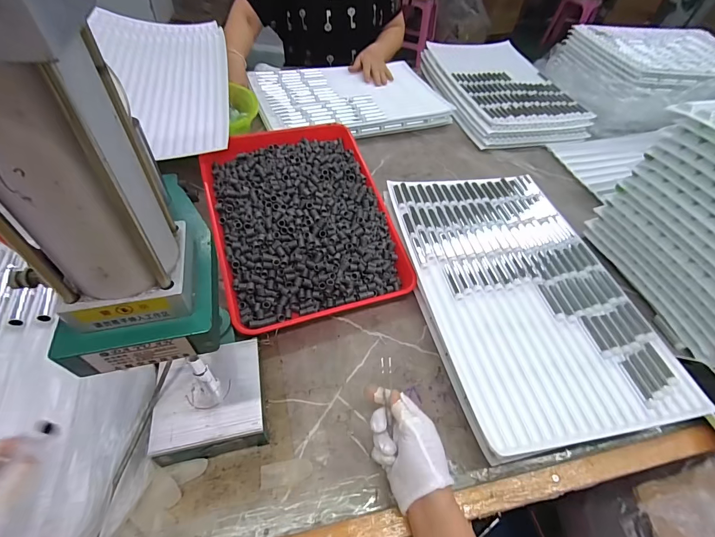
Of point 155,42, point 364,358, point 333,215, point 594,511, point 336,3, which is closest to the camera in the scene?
point 364,358

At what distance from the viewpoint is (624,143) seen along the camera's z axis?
2.801 feet

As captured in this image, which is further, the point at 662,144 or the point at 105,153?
the point at 662,144

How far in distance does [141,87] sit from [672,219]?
1.03 metres

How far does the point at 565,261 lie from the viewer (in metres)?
0.59

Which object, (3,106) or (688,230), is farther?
(688,230)

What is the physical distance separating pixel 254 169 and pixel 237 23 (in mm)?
648

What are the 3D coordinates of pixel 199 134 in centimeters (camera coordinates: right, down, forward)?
(-28.8, -24.6, 63.5)

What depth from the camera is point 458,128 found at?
3.240ft

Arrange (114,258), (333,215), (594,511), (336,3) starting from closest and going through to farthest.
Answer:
(114,258), (333,215), (594,511), (336,3)

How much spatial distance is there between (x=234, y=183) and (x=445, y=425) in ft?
1.69

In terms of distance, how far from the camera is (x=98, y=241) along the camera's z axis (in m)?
0.19

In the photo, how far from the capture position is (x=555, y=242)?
2.037 ft

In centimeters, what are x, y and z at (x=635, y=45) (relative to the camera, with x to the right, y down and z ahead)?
(79.7, -64.0, 99.5)

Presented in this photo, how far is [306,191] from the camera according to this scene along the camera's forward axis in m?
0.61

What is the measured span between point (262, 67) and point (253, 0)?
0.567 ft

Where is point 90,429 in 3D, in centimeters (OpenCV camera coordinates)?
(-28.7, 17.4, 37.4)

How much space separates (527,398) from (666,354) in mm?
236

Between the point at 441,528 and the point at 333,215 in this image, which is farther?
the point at 333,215

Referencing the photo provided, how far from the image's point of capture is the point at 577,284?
0.56 meters

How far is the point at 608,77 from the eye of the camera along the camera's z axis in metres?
0.96

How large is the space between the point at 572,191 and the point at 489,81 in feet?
1.45

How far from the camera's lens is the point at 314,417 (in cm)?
45.9
